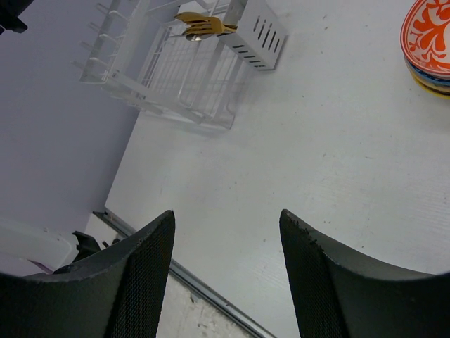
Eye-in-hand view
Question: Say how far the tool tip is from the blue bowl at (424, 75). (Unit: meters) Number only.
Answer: 0.243

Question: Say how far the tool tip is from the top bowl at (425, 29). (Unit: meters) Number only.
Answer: 0.286

